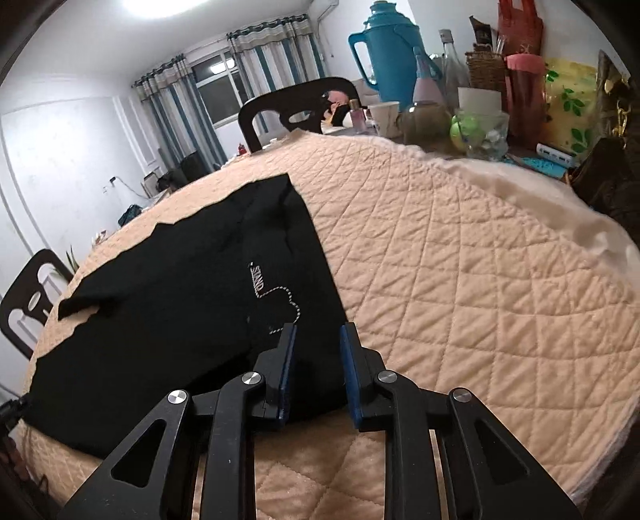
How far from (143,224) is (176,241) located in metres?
0.34

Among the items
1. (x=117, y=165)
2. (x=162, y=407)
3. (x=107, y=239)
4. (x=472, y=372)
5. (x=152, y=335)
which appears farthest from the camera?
(x=117, y=165)

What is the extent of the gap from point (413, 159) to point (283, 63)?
4.37m

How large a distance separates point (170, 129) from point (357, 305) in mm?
4546

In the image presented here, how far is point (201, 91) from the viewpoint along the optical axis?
3.02 metres

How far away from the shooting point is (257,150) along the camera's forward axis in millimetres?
680

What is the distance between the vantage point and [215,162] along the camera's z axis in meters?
3.63

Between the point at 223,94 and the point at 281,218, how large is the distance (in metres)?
4.38

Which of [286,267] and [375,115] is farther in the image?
[375,115]

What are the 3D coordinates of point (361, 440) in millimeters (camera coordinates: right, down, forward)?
(21, 81, 94)

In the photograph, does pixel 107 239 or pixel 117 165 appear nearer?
pixel 107 239

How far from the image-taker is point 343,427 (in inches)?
3.97

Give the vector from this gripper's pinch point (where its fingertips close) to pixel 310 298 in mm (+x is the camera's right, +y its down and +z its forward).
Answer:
(-6, -16, 36)

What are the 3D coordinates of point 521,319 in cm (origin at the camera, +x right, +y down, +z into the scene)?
(11.9, 3.0, 10.4)

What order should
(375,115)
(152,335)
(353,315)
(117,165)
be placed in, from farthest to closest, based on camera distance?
(117,165) > (375,115) > (152,335) > (353,315)

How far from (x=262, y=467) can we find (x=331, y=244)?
7.01 inches

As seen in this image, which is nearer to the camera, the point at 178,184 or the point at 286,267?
the point at 286,267

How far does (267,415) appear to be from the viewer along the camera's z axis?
6.4cm

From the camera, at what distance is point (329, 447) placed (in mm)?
95

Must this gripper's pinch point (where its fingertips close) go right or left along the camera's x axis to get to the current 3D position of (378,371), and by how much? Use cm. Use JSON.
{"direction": "right", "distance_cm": 2.1}

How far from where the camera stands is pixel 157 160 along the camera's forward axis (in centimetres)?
316.5

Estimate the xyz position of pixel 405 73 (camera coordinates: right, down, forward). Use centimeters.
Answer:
(19.9, -43.8, 40.0)

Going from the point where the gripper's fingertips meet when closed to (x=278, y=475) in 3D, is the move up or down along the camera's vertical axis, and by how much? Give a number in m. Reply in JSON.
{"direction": "down", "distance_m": 0.064}

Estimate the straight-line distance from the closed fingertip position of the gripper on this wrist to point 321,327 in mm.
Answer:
16

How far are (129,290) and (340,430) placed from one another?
0.998 ft

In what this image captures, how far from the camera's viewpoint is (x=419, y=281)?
0.15 m

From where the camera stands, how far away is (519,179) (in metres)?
0.15
